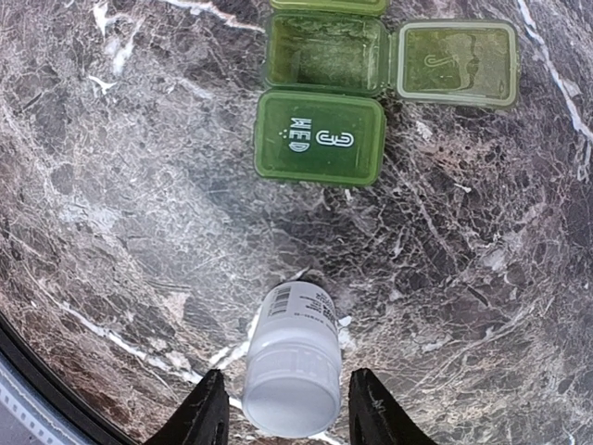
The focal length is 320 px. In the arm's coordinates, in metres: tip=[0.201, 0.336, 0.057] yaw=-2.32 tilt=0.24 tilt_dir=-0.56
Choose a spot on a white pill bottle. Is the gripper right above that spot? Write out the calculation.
White pill bottle: pixel (291, 393)
Going straight down, the gripper lands at: (289, 384)
Error right in the image ≈ 0.002 m
Error up in the image ≈ 0.008 m (measured in the arm's xy plane; from this camera angle, the point appears below the landing spot)
Image right, in the arm's axes = (cos(yaw), sin(yaw)) = (cos(-2.32), sin(-2.32)) = (-0.681, -0.732)
Image up, in the arm's axes = (-sin(yaw), cos(yaw)) = (0.732, -0.681)
Move = error right × image right + error up × image up = 0.002 × (-0.681, -0.732) + 0.008 × (0.732, -0.681) = (0.004, -0.007) m
New position = tip + move = (0.201, 0.336) + (0.004, -0.007) = (0.205, 0.329) m
Distance to move = √(0.004² + (-0.007)²) = 0.008 m
Lined up (within 0.02 m)? 0.008 < 0.02, so yes
